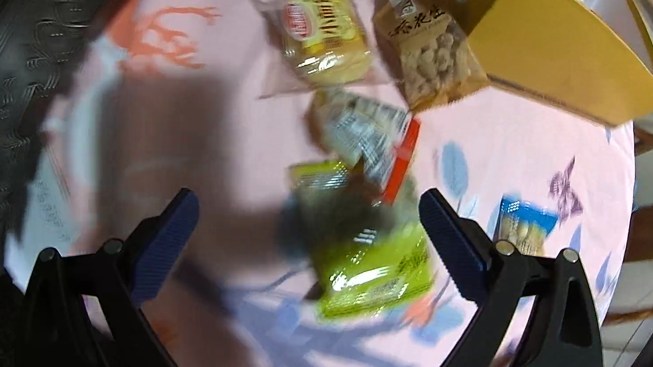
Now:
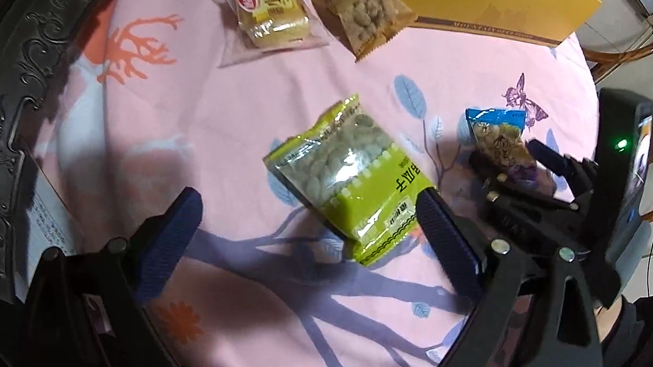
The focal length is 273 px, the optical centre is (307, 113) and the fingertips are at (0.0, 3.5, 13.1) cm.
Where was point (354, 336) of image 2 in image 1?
out of view
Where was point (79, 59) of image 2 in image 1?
[102, 37]
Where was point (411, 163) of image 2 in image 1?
[425, 248]
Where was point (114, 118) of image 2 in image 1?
[124, 121]
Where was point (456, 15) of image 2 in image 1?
[529, 82]
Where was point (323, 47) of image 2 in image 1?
[376, 86]
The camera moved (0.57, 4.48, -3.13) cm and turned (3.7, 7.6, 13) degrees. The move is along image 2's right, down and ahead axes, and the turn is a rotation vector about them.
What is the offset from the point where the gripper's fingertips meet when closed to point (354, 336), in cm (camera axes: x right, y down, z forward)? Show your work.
Match in image 1: out of view, so can't triangulate
Depth by eye ≈ 13.3 cm
Right of the camera ≈ 3.1 cm
Down from the camera ≈ 14.7 cm
From the fingertips = (right, down, depth) - fingertips = (3.1, 14.7, 13.3) - (0.0, 3.5, 13.1) = (3.1, 11.2, 0.2) cm
Between the fingers? no
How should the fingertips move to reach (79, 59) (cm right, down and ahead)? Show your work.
Match in image 1: (102, 37)
Lens distortion: too large to triangulate
Depth by eye ≈ 20.6 cm
Right of the camera ≈ -23.7 cm
Down from the camera ≈ -5.6 cm
From the fingertips = (right, down, depth) - fingertips = (-23.7, -5.6, 20.6) - (0.0, 3.5, 13.1) = (-23.7, -9.1, 7.5) cm
Between the fingers? no
